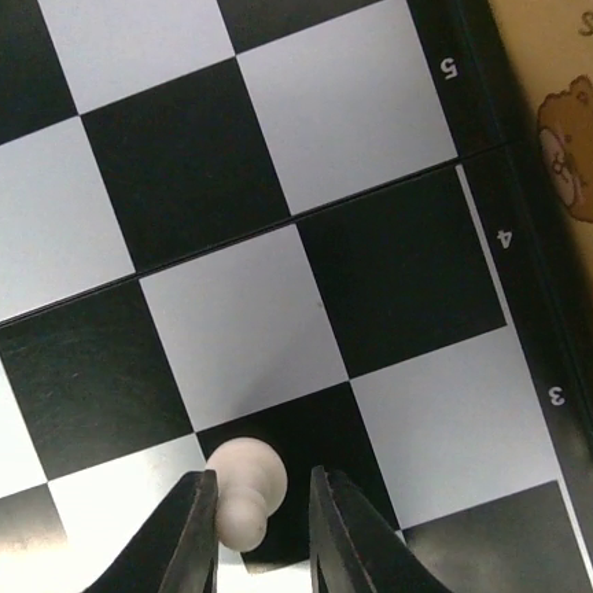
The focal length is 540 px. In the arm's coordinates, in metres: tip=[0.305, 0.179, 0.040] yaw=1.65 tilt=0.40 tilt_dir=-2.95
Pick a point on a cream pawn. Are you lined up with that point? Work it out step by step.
Cream pawn: pixel (254, 461)
Going straight down, the gripper lands at: (262, 503)
Offset right in the picture ~ -0.002 m
Offset up in the picture ~ 0.006 m
Picture right, in the arm's axes = (cos(yaw), sin(yaw)) = (cos(1.65), sin(1.65)) = (-0.079, 0.997)
Picture up, in the arm's axes = (-sin(yaw), cos(yaw)) = (-0.997, -0.079)
Move = offset right * picture right + offset up * picture up = -0.002 * (-0.079, 0.997) + 0.006 * (-0.997, -0.079) = (-0.006, -0.002) m
Goal = tip + move = (0.305, 0.179) + (-0.006, -0.002) = (0.299, 0.177) m
Distance to move = sqrt((-0.006)**2 + (-0.002)**2) = 0.006 m
Lined up (within 0.02 m)? 0.006 < 0.02, so yes
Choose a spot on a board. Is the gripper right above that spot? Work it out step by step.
Board: pixel (231, 118)
Going straight down, the gripper lands at: (262, 503)
Offset right in the picture ~ -0.007 m
Offset up in the picture ~ 0.070 m
Picture right, in the arm's axes = (cos(yaw), sin(yaw)) = (cos(1.65), sin(1.65)) = (-0.079, 0.997)
Picture up, in the arm's axes = (-sin(yaw), cos(yaw)) = (-0.997, -0.079)
Move = offset right * picture right + offset up * picture up = -0.007 * (-0.079, 0.997) + 0.070 * (-0.997, -0.079) = (-0.069, -0.013) m
Goal = tip + move = (0.305, 0.179) + (-0.069, -0.013) = (0.236, 0.166) m
Distance to move = sqrt((-0.069)**2 + (-0.013)**2) = 0.070 m
Lined up (within 0.02 m)? 0.070 >= 0.02, so no
